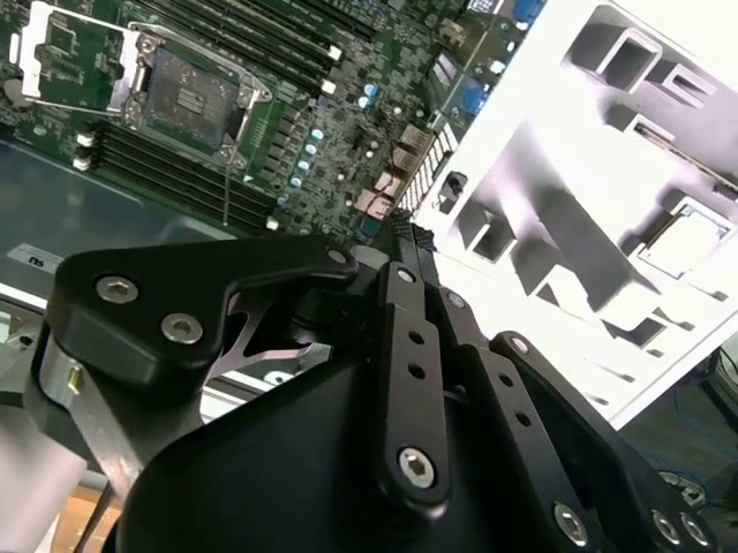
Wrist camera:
Of the pair the point at (x=155, y=471) and the point at (x=502, y=349), the one farther out is the point at (x=502, y=349).
Between the point at (x=291, y=149) and the point at (x=307, y=475), the one more in the foreground is the point at (x=307, y=475).
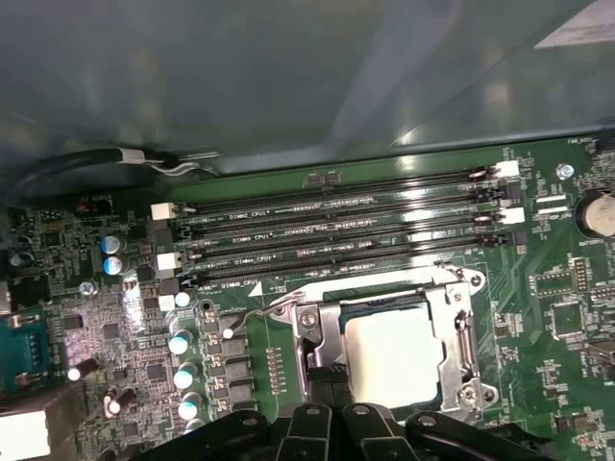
Of the pair the point at (x=232, y=145) and the point at (x=560, y=271), the one farther out is the point at (x=560, y=271).
Between the point at (x=420, y=420) and the point at (x=267, y=332), the one more in the foreground is the point at (x=420, y=420).
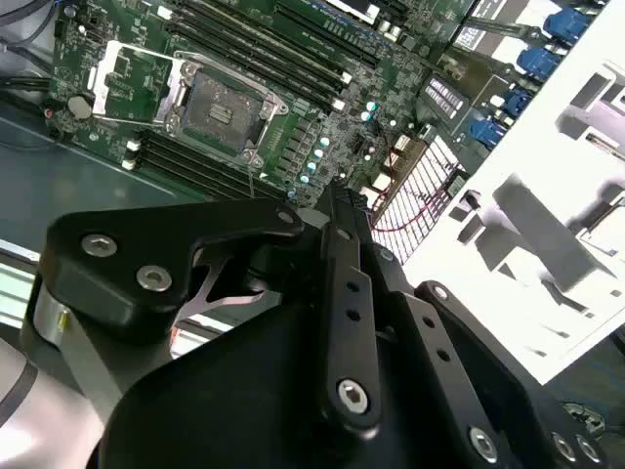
Of the pair the point at (x=328, y=213) and the point at (x=166, y=39), the one farther out is the point at (x=166, y=39).
Between the point at (x=624, y=335) and the point at (x=443, y=43), the one more in the foreground is the point at (x=443, y=43).
